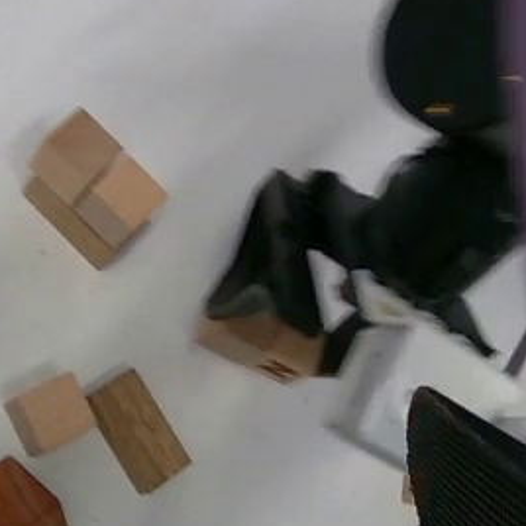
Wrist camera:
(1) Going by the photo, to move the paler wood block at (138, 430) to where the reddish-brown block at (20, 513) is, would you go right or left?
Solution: left
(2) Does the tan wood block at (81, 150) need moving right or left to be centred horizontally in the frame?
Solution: right
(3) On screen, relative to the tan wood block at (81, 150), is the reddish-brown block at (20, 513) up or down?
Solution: down
